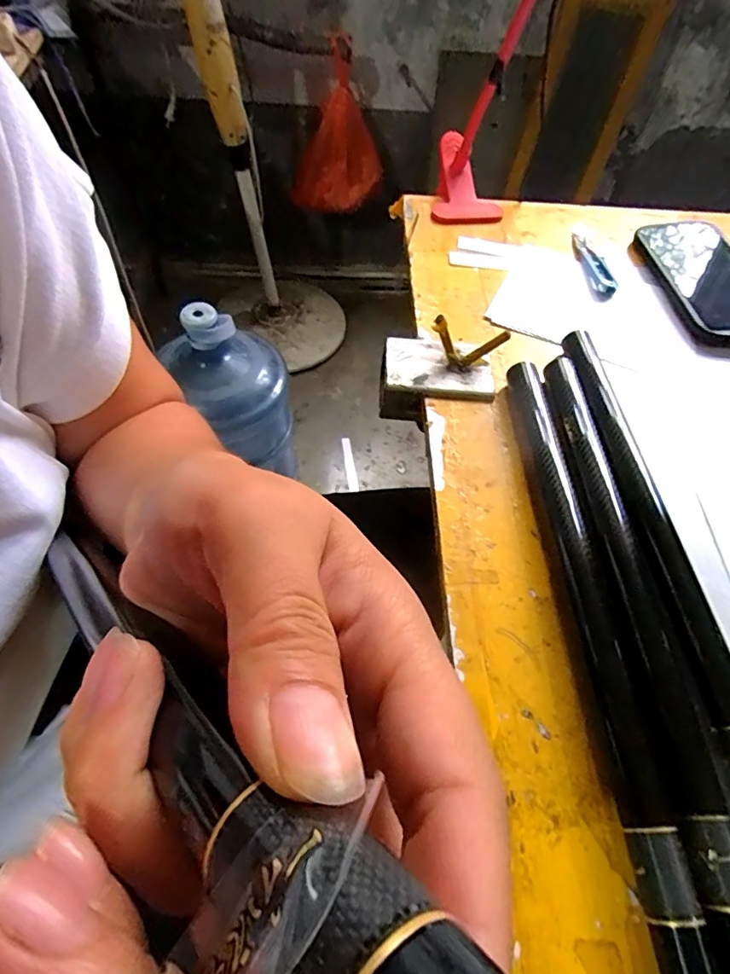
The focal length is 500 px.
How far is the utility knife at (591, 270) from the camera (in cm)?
47.2
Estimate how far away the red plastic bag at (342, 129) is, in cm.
125.2
